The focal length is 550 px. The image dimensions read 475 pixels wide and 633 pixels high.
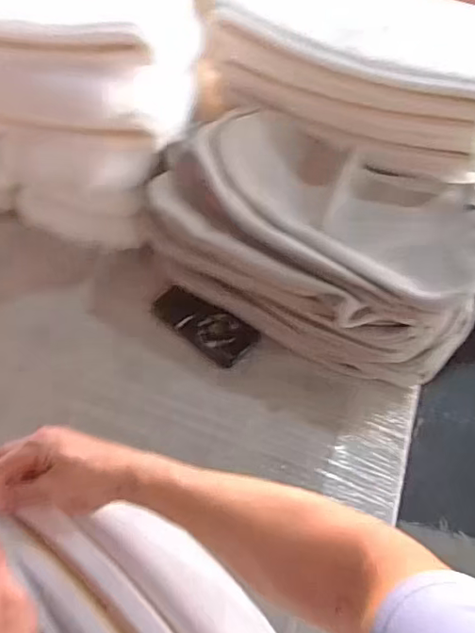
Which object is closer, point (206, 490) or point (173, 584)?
point (206, 490)

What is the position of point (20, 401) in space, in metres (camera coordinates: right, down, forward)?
(-0.317, 0.126, 0.800)

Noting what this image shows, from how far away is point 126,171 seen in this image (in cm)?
82.9

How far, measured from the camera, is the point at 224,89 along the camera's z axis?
964 millimetres

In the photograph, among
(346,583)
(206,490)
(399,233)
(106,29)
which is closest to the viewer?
(346,583)

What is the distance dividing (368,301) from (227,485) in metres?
0.353

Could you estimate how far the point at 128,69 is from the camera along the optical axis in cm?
75.6

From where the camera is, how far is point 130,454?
492mm

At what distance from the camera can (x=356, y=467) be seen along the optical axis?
29.80 inches

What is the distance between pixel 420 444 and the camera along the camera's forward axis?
158.3 centimetres

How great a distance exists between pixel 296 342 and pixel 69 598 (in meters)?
0.476

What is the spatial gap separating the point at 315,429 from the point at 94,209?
1.554 feet

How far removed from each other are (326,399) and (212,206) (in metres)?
0.325

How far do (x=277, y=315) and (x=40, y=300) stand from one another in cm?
40.1

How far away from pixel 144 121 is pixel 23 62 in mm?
168

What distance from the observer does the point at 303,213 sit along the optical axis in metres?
0.821

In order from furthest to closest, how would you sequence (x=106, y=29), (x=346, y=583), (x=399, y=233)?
(x=399, y=233) → (x=106, y=29) → (x=346, y=583)

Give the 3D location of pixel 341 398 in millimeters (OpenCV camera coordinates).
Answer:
(153, 123, 803)

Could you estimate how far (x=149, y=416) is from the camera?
78.8cm

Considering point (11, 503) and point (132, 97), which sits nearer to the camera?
point (11, 503)

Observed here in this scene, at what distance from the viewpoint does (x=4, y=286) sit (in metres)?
0.943

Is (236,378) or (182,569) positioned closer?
(182,569)

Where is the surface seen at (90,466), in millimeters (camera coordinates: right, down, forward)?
(-129, 132, 474)
